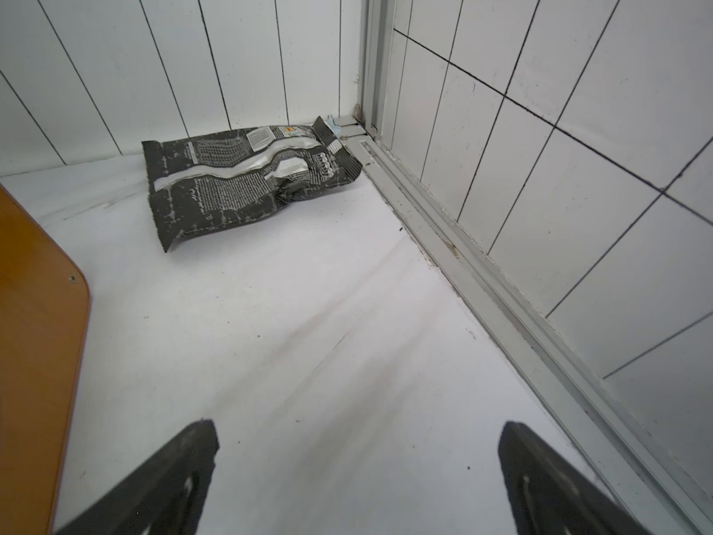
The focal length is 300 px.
The nearer to the camera, of the surface at column 619, row 255 and the surface at column 566, row 277, is the surface at column 619, row 255.
The surface at column 379, row 22 sits 36.2 centimeters from the camera.
Depth-wise, of the surface at column 333, row 94 and the surface at column 616, row 214, the nearer is the surface at column 616, row 214.
Measured from the camera, the surface at column 244, row 344 is 19.9 centimeters away.
Looking through the camera, the surface at column 645, row 448 is about 17.5 centimeters away.
The direct distance between the surface at column 645, row 448 and the surface at column 244, row 344 works out to 25.2 centimeters.
As the crow flies, the surface at column 566, row 277 to the surface at column 616, row 214 is 6.0 centimeters.
